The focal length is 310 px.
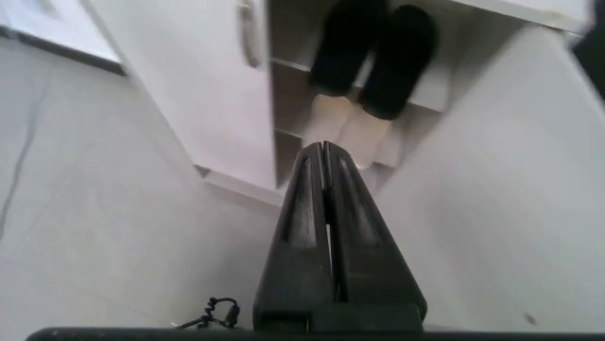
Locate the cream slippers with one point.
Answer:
[373, 133]

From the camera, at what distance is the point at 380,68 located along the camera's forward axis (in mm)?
487

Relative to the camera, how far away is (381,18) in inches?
19.65

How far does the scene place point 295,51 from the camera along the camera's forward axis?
51.8 cm

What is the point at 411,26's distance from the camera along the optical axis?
0.48 metres

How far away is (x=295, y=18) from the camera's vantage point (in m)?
0.54
